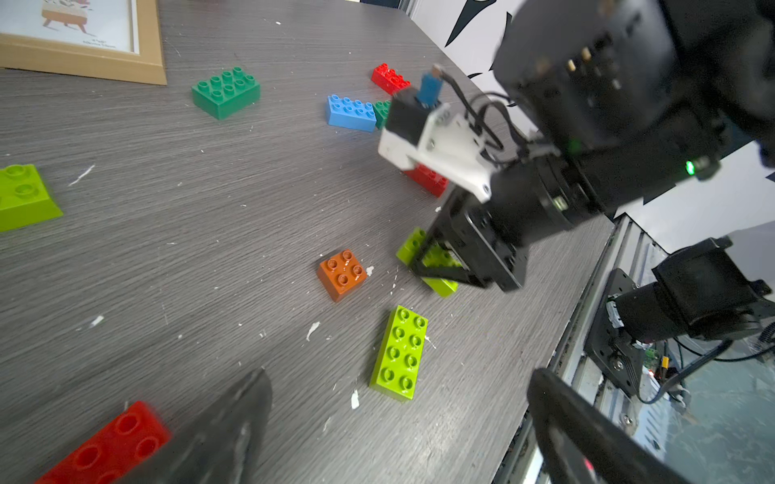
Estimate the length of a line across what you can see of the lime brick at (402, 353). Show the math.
Physical span ≈ 3.4 cm
Edge pixels: (380, 347), (420, 358)
Apparent span = sqrt((420 - 380)^2 + (358 - 347)^2) = 41 px
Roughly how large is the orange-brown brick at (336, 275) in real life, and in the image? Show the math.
Physical span ≈ 3.6 cm
Edge pixels: (323, 286), (357, 261)
Apparent span = sqrt((357 - 323)^2 + (286 - 261)^2) = 42 px
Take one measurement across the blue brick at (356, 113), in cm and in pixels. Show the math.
Physical span ≈ 6.6 cm
Edge pixels: (326, 108), (375, 117)
Apparent span = sqrt((375 - 326)^2 + (117 - 108)^2) = 50 px
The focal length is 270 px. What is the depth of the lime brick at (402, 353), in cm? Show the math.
Distance from the camera = focal length * physical span / apparent span = 270 * 3.4 / 41 = 22.4 cm
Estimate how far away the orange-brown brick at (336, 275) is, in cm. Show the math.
Distance from the camera = focal length * physical span / apparent span = 270 * 3.6 / 42 = 23.1 cm
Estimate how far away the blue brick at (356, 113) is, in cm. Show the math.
Distance from the camera = focal length * physical span / apparent span = 270 * 6.6 / 50 = 35.6 cm
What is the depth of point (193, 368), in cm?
18.0
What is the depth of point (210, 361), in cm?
18.5
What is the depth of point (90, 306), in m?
0.175
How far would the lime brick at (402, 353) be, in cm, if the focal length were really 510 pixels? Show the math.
Distance from the camera = focal length * physical span / apparent span = 510 * 3.4 / 41 = 42.3 cm
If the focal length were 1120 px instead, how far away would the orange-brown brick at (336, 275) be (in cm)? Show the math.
Distance from the camera = focal length * physical span / apparent span = 1120 * 3.6 / 42 = 96.0 cm
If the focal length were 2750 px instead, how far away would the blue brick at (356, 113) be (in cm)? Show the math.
Distance from the camera = focal length * physical span / apparent span = 2750 * 6.6 / 50 = 363.0 cm
